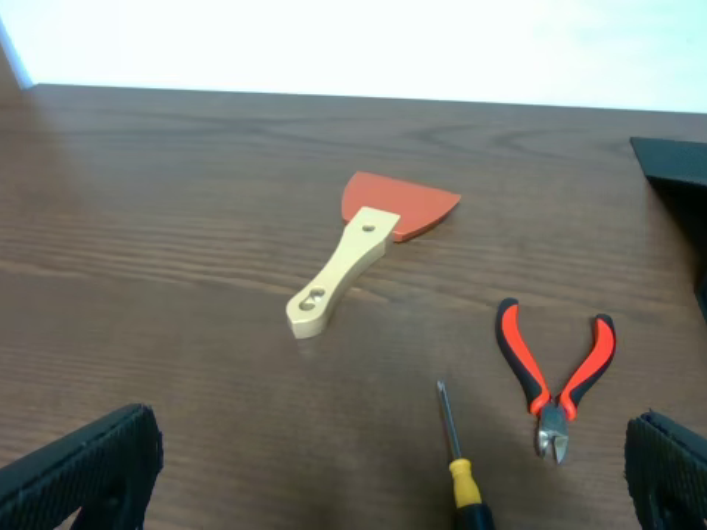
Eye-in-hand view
Operator: To get the orange scraper at 394,208 over to the pliers at 554,412, would it have to go right or left in the image?
Robot: Right
Operator: To line up sideways with the screwdriver at 469,502, should the gripper move to the left or to the right?
Robot: Right
Operator: Compared with the pliers at 554,412, is the orange scraper at 394,208 closer to the camera or farther from it?
Robot: Farther
Operator: The orange scraper at 394,208 won't move. To reach it, does the screwdriver at 469,502 go up or down in the image?
Robot: Up
Operator: camera-relative depth of the orange scraper at 394,208 versus the screwdriver at 469,502: farther or closer?
Robot: Farther
Operator: quick one: in the image, would the pliers at 554,412 go down or up to get to the screwdriver at 469,502?
Robot: Down
